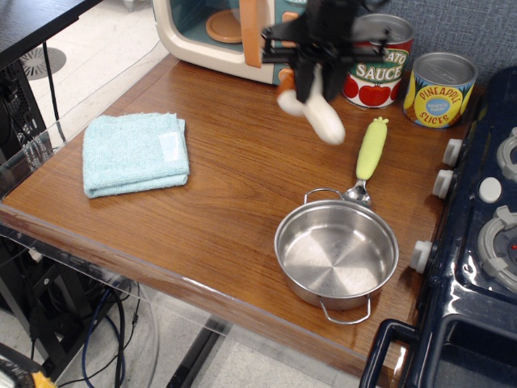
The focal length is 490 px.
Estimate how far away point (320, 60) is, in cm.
39.3
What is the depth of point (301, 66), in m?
0.385
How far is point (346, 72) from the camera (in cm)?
39.3
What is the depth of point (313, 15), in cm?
36.2
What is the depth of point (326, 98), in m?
0.420
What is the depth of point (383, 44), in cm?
38.6
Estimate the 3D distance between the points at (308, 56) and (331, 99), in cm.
5.3
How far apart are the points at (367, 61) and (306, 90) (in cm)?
5.4
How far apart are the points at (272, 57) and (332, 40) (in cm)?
4.9
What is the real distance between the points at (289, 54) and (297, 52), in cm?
0.7
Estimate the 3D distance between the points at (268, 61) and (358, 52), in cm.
7.3
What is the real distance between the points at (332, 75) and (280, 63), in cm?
4.4
